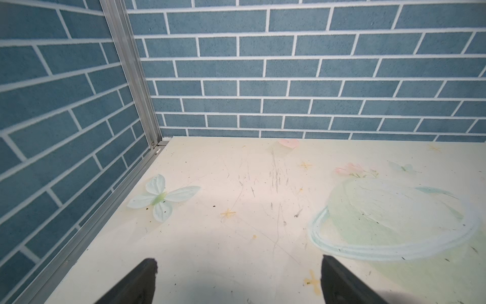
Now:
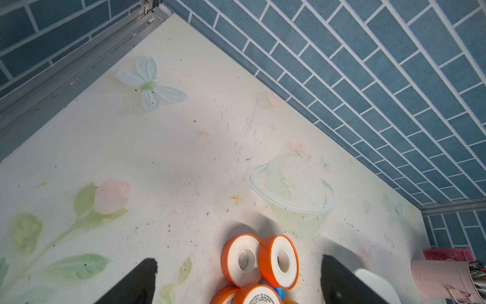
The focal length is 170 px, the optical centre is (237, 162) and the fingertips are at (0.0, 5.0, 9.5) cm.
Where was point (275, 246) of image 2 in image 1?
out of view
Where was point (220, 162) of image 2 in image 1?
[263, 237]
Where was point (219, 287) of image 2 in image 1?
out of view
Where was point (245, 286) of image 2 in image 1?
out of view
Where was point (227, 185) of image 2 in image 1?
[288, 267]
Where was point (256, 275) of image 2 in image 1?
out of view
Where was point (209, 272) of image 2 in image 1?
out of view
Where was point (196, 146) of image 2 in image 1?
[224, 232]
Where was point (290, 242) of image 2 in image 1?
out of view
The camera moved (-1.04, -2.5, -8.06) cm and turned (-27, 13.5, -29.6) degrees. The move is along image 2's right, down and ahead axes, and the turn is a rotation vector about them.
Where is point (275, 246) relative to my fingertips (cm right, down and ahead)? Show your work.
In image 1: out of view, so can't triangulate
Depth by eye ~ 27.1 cm
Right of the camera ~ 6.0 cm
Down from the camera ~ 12.5 cm
Offset = (right, down, depth) - fingertips = (6.0, 12.5, 27.1) - (0.0, 5.0, 9.5) = (6.0, 7.5, 17.6) cm
Between the fingers? no
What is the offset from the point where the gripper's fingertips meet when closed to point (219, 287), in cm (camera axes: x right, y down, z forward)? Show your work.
In image 1: out of view, so can't triangulate
Depth by eye ~ 25.7 cm
Right of the camera ~ -2.7 cm
Down from the camera ~ 17.6 cm
Offset = (right, down, depth) - fingertips = (-2.7, 17.6, 25.7) - (0.0, 5.0, 9.5) = (-2.7, 12.6, 16.2) cm
Between the fingers? no
